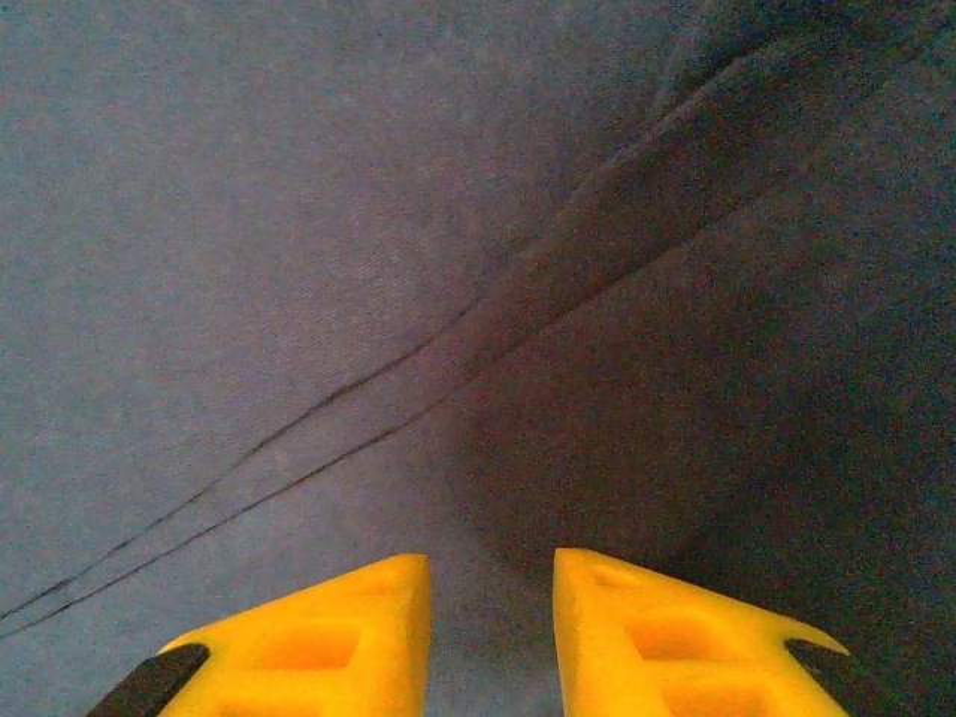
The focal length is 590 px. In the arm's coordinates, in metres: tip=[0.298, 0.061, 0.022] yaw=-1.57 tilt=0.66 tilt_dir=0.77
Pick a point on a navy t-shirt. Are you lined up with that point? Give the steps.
Navy t-shirt: pixel (269, 208)
Spot straight below the gripper: (533, 551)
Gap right in the image ≈ -0.061 m
Gap up in the image ≈ 0.071 m
Image right, in the arm's axes = (cos(yaw), sin(yaw)) = (cos(-1.57), sin(-1.57)) = (0.001, -1.000)
Image up, in the arm's axes = (-sin(yaw), cos(yaw)) = (1.000, 0.001)
Move = gap right * image right + gap up * image up = -0.061 * (0.001, -1.000) + 0.071 * (1.000, 0.001) = (0.071, 0.061) m
Goal = tip + move = (0.298, 0.061) + (0.071, 0.061) = (0.369, 0.122) m
Distance to move = sqrt(0.071^2 + 0.061^2) = 0.094 m
Lined up (within 0.02 m)? 0.094 >= 0.02, so no
